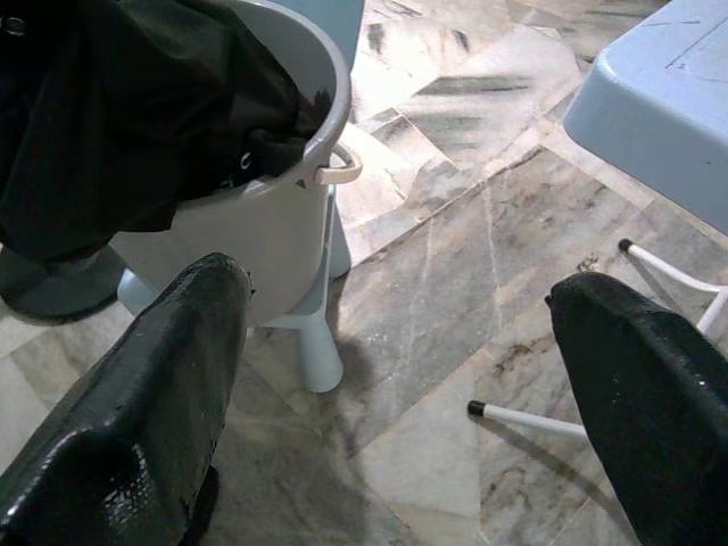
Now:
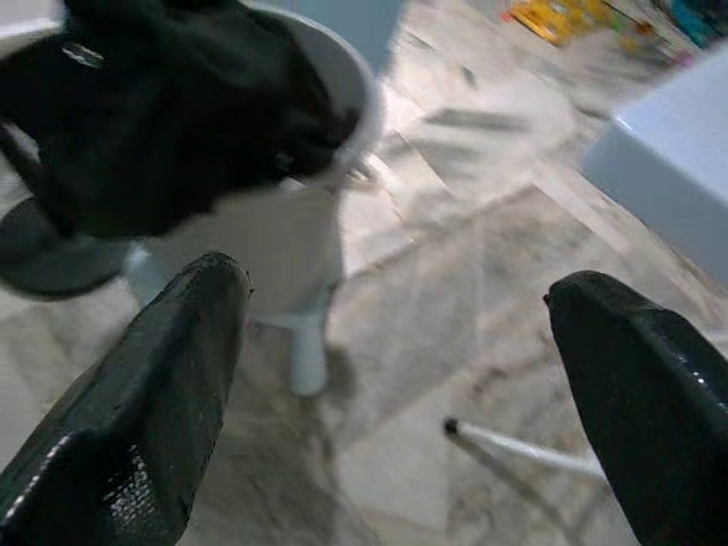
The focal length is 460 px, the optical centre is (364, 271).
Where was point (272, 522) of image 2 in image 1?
[302, 524]
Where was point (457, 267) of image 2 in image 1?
[468, 243]
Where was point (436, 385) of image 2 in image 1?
[456, 367]
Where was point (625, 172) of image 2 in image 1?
[612, 127]
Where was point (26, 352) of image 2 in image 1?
[42, 378]
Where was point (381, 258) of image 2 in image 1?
[386, 242]
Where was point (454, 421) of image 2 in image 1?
[480, 404]
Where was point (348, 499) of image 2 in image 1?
[376, 494]
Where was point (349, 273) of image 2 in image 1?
[355, 261]
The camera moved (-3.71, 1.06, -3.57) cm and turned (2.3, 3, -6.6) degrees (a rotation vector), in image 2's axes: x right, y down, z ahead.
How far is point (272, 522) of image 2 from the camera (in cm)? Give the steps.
In image 1: (302, 524)
Lens distortion: small
With the camera's turn undone = (302, 524) rotated by (-2.3, -3, 6.6) degrees = (245, 541)
Parallax in x = 245 − 272 = -27 px
Pixels from centre = 245 − 364 = -119 px
Depth = (focal length × move right − pixels from centre × move ahead) ÷ parallax = (460 × (-3.71) − (-119) × (-3.57)) ÷ (-27) = (-1706.6 − 424.83) ÷ (-27) = -2131.43 ÷ (-27) = 78.9 cm
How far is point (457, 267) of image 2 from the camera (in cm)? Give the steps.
In image 1: (468, 243)
Lens distortion: small
With the camera's turn undone = (468, 243) rotated by (-2.3, -3, 6.6) degrees = (444, 272)
Parallax in x = 444 − 457 = -13 px
Pixels from centre = 444 − 364 = 80 px
Depth = (focal length × move right − pixels from centre × move ahead) ÷ parallax = (460 × (-3.71) − 80 × (-3.57)) ÷ (-13) = (-1706.6 − (-285.6)) ÷ (-13) = -1421 ÷ (-13) = 109.3 cm
